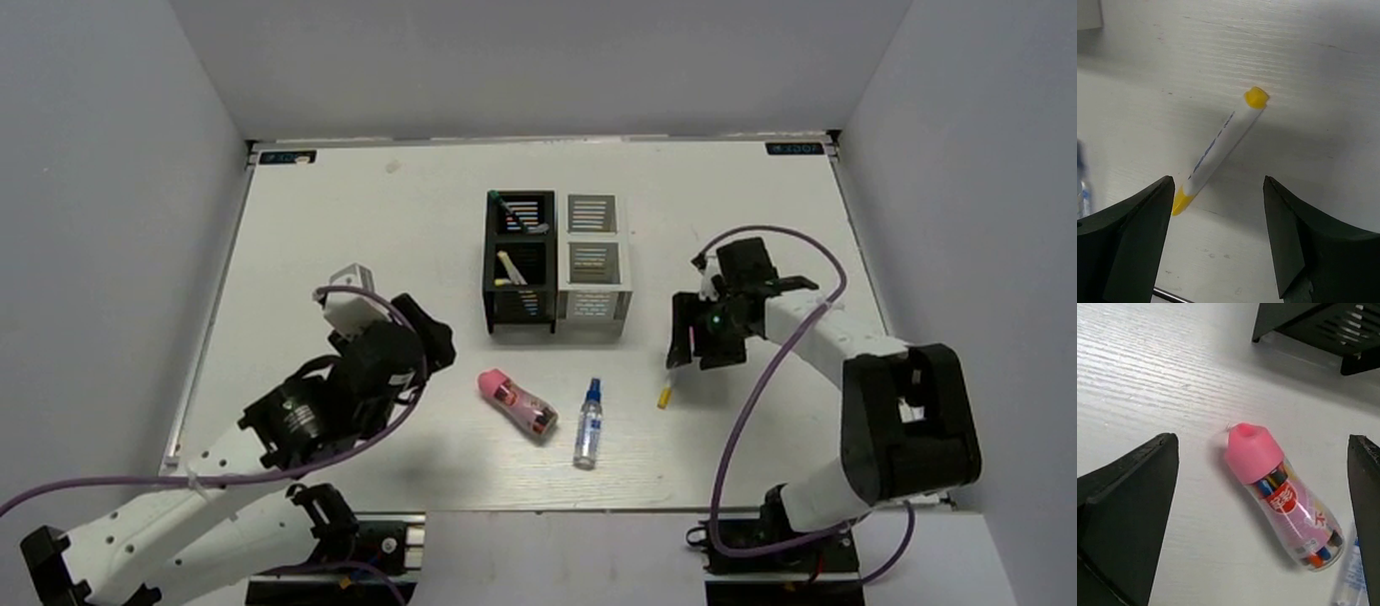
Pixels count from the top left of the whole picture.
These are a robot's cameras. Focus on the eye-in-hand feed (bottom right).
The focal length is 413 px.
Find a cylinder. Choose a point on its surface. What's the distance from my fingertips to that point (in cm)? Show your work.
Where the fingertips would meet: at (1260, 444), depth: about 14.9 cm
Cylinder: at (1284, 499), depth: about 32.0 cm
Ahead = object depth - fingertip depth = 32.0 - 14.9 = 17.1 cm
Right of the fingertips: about 1.2 cm
Down from the fingertips: about 6.2 cm
Distance = sqrt(ahead^2 + right^2 + down^2) = sqrt(17.1^2 + 1.2^2 + 6.2^2) = 18.2 cm
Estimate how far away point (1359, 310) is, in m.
0.282
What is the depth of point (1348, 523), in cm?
39.6
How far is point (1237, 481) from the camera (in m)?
0.347
